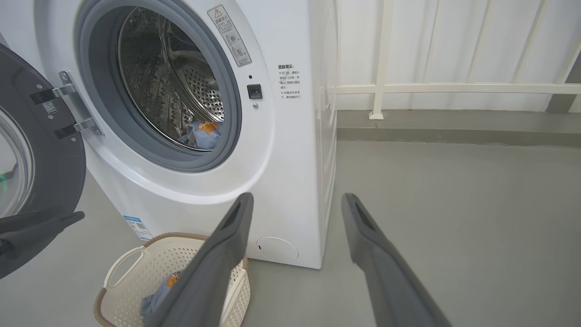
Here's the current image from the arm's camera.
<question>Quick one: depth of the drum seen at (181, 91)? Answer in a sentence.</question>
<answer>The drum seen at (181, 91) appears at a camera distance of 70.0 centimetres.</answer>
<question>Of the door seen at (55, 136) and the surface at (141, 286), is the latter farther from the camera? Answer yes or no.</question>
<answer>Yes.</answer>
<question>camera to the surface at (326, 132) distance pls
Answer in a sentence.</question>
<answer>The picture puts the surface at (326, 132) at a depth of 43.9 centimetres.</answer>
<question>How far off is the surface at (350, 65) from whoever took this picture? Answer in a sentence.</question>
<answer>The surface at (350, 65) lies at roughly 103.1 centimetres from the camera.</answer>
<question>The surface at (393, 120) closer than 70 centimetres to the lens? Answer yes or no.</question>
<answer>No.</answer>
<question>How far into the scene is the surface at (251, 110), counting from the camera? Answer in a sentence.</question>
<answer>The surface at (251, 110) has a depth from the camera of 35.3 centimetres.</answer>
<question>At what distance from the camera does the surface at (298, 223) appear? Answer in a sentence.</question>
<answer>Looking through the camera, the surface at (298, 223) is about 44.7 centimetres away.</answer>
<question>Estimate how far from the lens the surface at (327, 239) is. Answer in a sentence.</question>
<answer>The picture puts the surface at (327, 239) at a depth of 62.0 centimetres.</answer>
